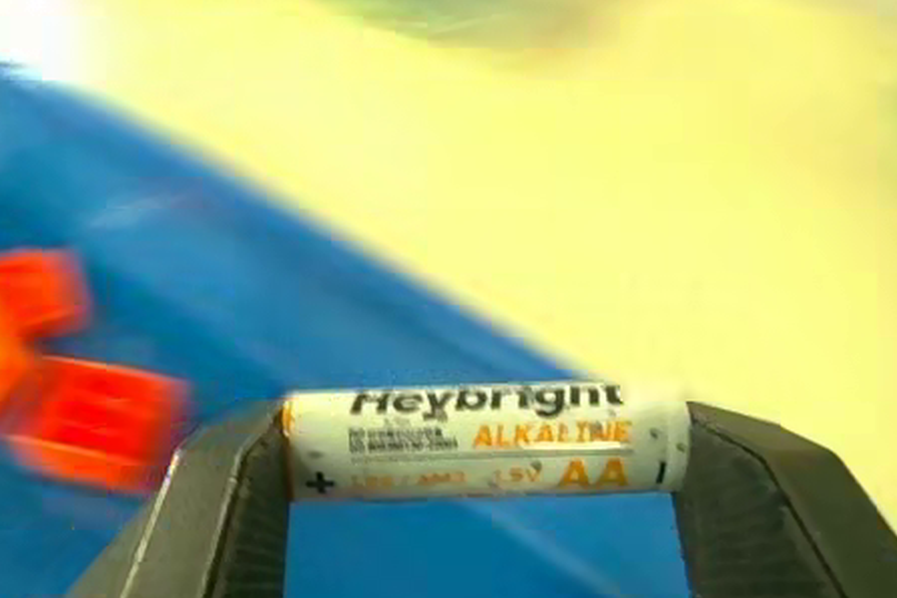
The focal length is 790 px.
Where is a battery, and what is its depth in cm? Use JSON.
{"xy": [508, 438], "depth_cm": 8.9}
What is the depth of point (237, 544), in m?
0.07
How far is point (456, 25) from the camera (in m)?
0.39
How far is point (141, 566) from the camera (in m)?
0.07
